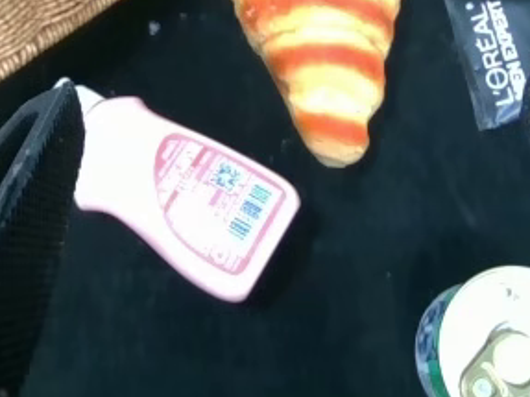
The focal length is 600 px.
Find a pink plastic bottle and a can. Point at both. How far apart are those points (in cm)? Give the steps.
Pink plastic bottle: pixel (205, 205), depth ≈ 23.3 cm
Can: pixel (510, 344), depth ≈ 22.1 cm
Offset across the image ≈ 12.5 cm
Depth offset = 23.3 - 22.1 = 1.2 cm
Straight-line distance = sqrt(offset across the image^2 + depth offset^2) = sqrt(12.5^2 + 1.2^2) = 12.6 cm
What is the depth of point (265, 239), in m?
0.23
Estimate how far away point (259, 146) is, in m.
0.28
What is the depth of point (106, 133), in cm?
24.3
